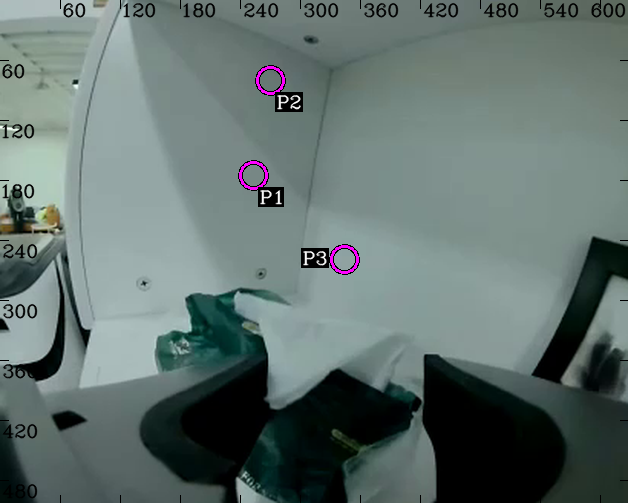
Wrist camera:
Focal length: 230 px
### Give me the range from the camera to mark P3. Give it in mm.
About 239 mm.

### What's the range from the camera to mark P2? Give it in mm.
Estimated at 212 mm.

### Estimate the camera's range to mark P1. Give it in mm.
I'd say 239 mm.

